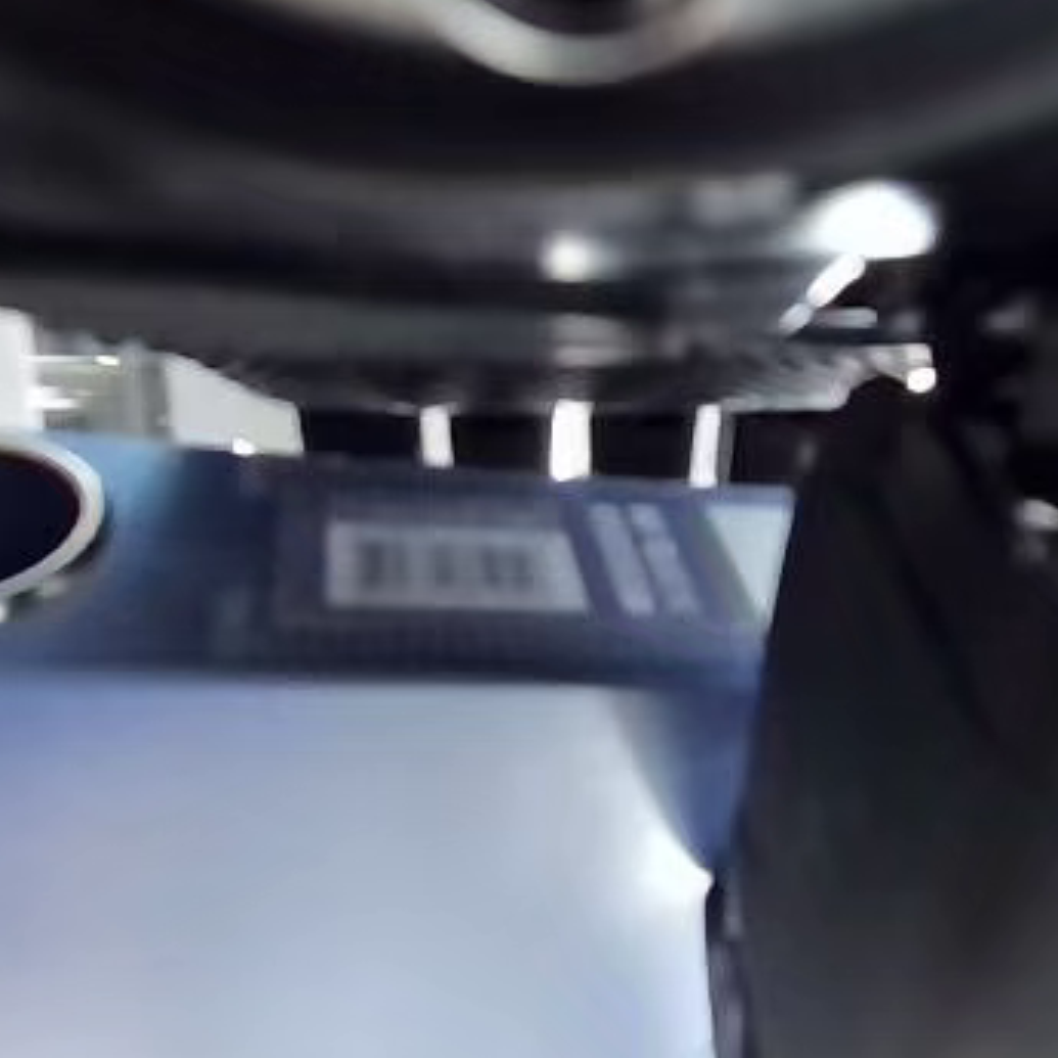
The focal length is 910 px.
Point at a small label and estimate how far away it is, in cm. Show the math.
Pixel: (443, 562)
Endpoints: (325, 559), (577, 565)
Span in pixels = √((577 − 325)² + (565 − 559)²) = 252 px
Physical span ≈ 2.1 cm
Depth = focal length × physical span ÷ span in pixels = 910 × 2.1 ÷ 252 = 7.6 cm
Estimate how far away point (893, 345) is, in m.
0.067
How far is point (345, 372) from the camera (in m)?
0.070
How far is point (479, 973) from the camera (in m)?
0.087
